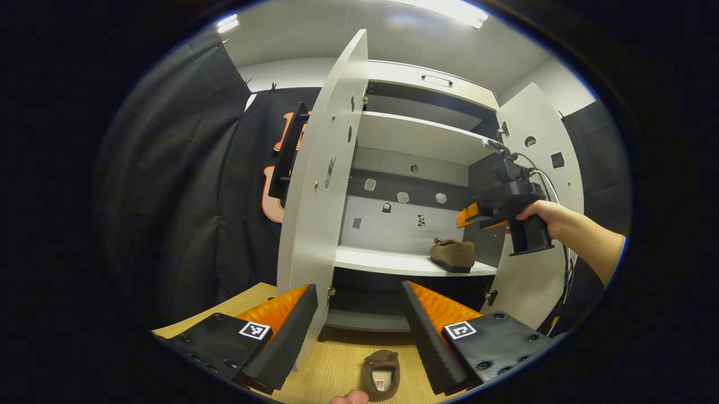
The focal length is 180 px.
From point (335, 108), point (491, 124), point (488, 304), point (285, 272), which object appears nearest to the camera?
point (285, 272)

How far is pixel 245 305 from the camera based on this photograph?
513mm

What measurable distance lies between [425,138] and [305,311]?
25.76 inches

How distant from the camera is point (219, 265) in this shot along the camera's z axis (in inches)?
30.70

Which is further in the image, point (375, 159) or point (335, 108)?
point (375, 159)

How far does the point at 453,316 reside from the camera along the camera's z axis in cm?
7.7

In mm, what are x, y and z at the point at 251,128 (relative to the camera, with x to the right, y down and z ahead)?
(-652, -532, 867)

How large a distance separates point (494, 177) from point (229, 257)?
137.0cm

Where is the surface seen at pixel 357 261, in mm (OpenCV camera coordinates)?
(-1, 165, 441)

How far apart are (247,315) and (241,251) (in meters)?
1.002

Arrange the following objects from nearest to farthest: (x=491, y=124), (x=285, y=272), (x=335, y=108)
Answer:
(x=285, y=272), (x=335, y=108), (x=491, y=124)

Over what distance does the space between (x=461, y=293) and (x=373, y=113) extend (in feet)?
2.615

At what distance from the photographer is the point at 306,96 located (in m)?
0.928

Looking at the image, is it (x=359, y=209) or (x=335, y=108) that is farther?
(x=359, y=209)

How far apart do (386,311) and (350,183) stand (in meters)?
0.579

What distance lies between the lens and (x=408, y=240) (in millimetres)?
708

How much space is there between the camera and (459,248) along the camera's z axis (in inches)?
14.10

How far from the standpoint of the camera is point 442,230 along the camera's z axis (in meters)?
0.691

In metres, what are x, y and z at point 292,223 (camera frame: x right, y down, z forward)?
(-0.059, 0.019, 0.156)

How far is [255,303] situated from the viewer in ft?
1.803

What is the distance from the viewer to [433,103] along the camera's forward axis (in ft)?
1.849

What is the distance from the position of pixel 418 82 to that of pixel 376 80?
155 millimetres
